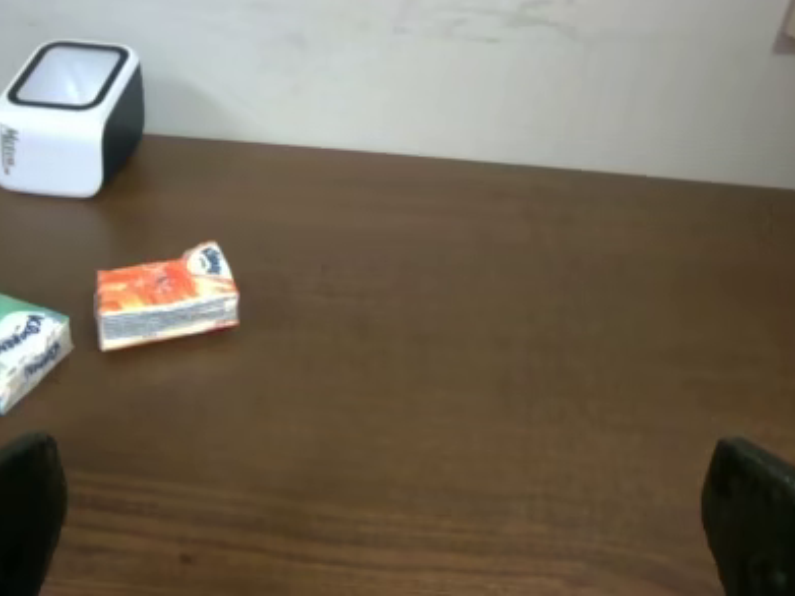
> The length of the orange-red snack packet is what?
A. 108 millimeters
B. 73 millimeters
B.
